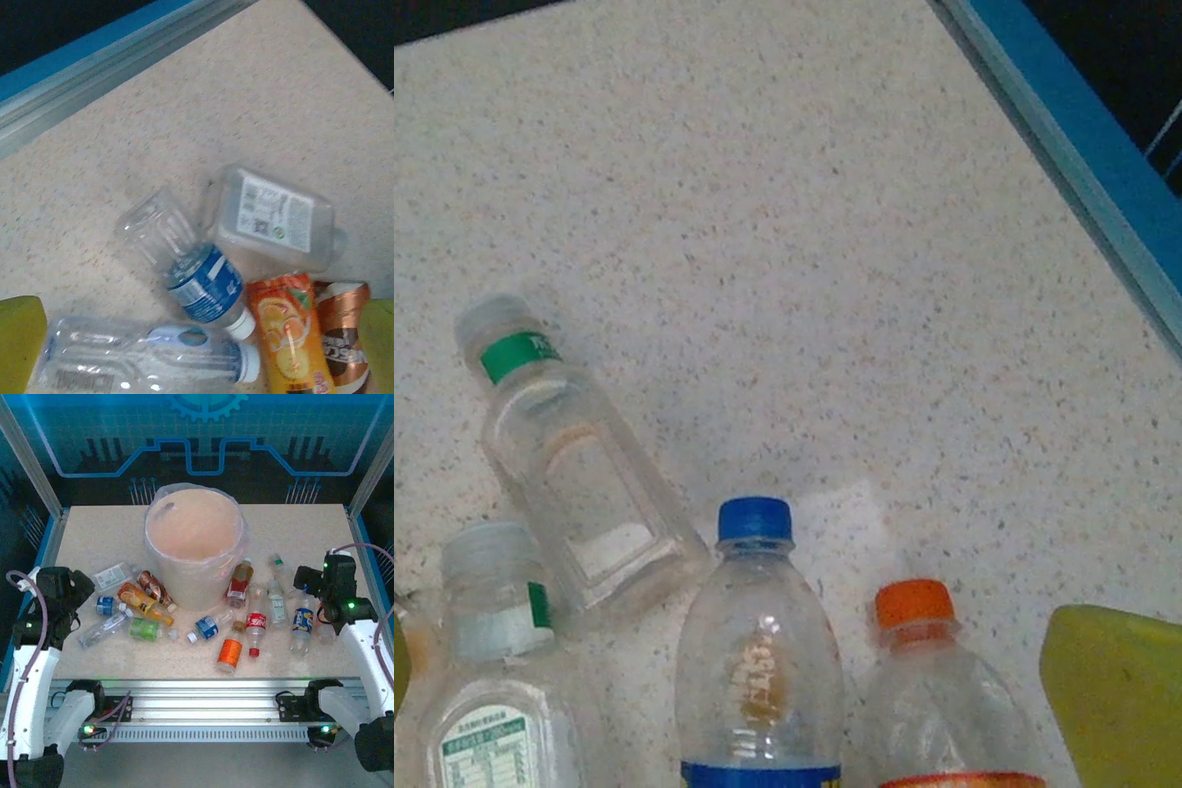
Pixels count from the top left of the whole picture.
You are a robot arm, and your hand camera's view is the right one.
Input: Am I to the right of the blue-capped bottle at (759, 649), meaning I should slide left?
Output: No
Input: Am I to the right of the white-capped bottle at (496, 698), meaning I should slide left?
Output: Yes
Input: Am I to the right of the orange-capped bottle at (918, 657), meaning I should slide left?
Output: No
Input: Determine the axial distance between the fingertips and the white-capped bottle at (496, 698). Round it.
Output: 9 cm
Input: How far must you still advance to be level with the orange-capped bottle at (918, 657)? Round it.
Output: 10 cm
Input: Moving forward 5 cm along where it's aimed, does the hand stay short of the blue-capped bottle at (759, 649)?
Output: Yes
